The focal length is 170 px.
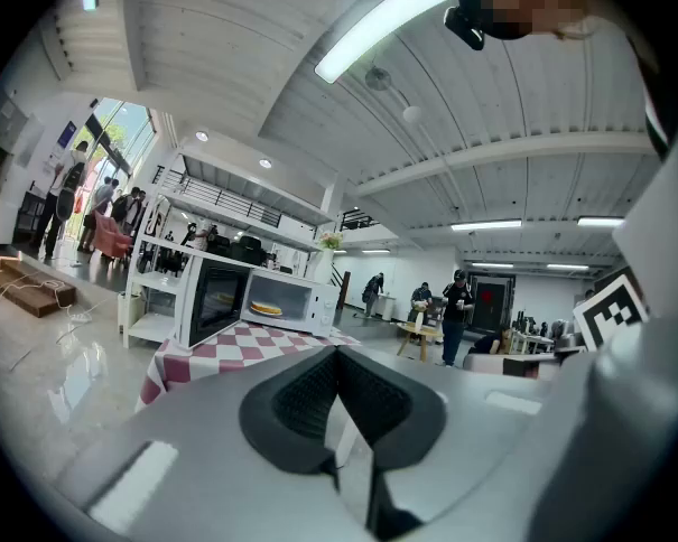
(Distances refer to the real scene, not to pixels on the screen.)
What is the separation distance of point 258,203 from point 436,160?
7.917ft

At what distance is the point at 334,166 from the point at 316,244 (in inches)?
59.03

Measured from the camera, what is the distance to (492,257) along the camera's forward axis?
3.873 meters

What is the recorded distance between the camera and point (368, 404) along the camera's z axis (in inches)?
3.07

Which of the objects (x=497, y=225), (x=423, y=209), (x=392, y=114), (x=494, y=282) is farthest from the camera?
(x=494, y=282)

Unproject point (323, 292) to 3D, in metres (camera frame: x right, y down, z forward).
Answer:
(-0.071, 0.100, 0.763)

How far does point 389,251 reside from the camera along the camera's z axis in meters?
5.183

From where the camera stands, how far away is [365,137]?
1803mm

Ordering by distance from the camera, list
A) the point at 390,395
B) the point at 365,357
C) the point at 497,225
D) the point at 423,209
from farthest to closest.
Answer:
1. the point at 423,209
2. the point at 497,225
3. the point at 365,357
4. the point at 390,395

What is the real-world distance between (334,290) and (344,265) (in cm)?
523.5

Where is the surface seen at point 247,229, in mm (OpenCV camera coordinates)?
(-1087, -492, 1829)

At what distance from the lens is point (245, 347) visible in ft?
1.568

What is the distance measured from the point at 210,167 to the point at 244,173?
0.368m

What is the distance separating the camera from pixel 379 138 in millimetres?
1770

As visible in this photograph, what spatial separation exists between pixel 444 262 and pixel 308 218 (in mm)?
3800

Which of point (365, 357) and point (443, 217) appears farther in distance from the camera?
point (443, 217)

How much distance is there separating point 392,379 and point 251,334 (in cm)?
67.3

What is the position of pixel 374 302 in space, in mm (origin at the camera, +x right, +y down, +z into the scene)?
(1126, 1012, 5219)

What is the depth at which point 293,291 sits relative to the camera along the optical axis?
2.606 ft

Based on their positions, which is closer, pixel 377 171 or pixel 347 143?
pixel 347 143

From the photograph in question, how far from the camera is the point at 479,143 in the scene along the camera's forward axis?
4.339ft

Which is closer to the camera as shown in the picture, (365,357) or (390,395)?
(390,395)

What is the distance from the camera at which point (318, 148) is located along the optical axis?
2.164 m
